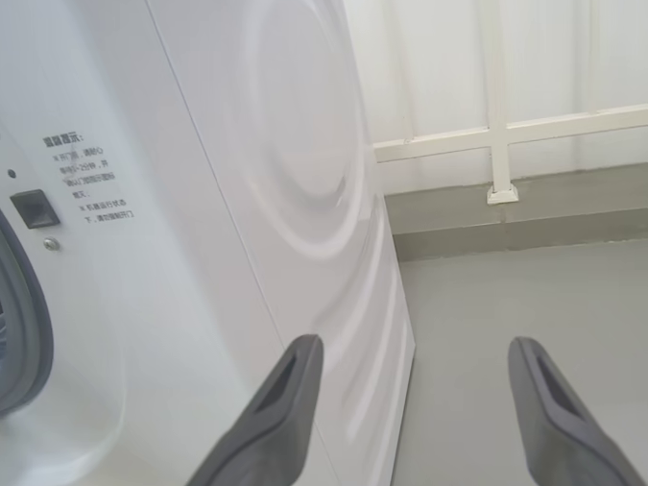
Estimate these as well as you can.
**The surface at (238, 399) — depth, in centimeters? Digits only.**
31.8

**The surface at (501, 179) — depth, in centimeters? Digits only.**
115.0

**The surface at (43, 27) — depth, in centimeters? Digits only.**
24.0

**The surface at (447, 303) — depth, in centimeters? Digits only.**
96.6

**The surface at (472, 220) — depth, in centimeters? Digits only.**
111.2

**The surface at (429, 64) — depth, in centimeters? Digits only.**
111.3

